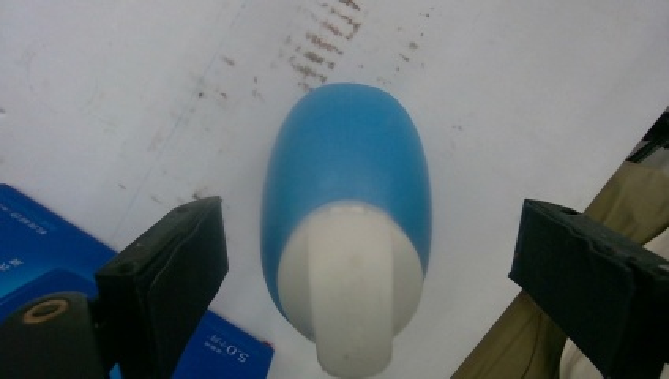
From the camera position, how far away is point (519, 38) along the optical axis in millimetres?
245

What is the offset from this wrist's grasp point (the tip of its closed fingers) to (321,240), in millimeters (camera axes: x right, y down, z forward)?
(-12, 3, -42)

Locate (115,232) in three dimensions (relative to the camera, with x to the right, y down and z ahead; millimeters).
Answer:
(-172, 34, 267)

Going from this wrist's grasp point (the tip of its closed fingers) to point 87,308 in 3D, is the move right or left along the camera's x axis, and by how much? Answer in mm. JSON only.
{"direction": "left", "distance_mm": 53}

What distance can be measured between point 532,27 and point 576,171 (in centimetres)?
11.3

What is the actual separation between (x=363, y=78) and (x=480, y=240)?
0.155 meters

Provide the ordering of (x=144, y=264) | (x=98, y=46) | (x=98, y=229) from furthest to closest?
(x=98, y=229), (x=98, y=46), (x=144, y=264)

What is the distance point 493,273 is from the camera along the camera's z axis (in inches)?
10.83

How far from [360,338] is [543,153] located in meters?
0.253

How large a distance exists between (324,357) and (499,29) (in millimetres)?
259

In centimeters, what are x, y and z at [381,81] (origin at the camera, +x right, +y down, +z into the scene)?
(3.3, -7.9, 24.9)

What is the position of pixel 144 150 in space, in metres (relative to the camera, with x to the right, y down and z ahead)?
(-0.144, -0.029, 0.257)

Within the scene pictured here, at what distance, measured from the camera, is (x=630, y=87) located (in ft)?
0.824

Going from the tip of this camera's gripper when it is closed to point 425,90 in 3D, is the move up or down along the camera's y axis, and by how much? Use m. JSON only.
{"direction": "up", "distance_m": 0.080}

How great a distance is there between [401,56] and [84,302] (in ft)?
0.781

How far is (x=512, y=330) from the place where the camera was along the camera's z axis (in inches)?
16.94

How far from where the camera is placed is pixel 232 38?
0.800ft

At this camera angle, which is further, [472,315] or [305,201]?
[472,315]

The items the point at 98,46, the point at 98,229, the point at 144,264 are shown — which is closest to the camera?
the point at 144,264

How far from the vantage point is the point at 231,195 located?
262mm

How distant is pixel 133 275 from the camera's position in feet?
0.201

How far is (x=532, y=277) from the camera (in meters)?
0.088

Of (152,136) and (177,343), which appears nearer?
(177,343)

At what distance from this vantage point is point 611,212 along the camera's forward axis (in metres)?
0.380

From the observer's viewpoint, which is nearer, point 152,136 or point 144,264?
point 144,264

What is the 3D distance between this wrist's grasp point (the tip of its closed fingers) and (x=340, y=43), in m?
0.173

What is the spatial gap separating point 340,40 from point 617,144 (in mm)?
224
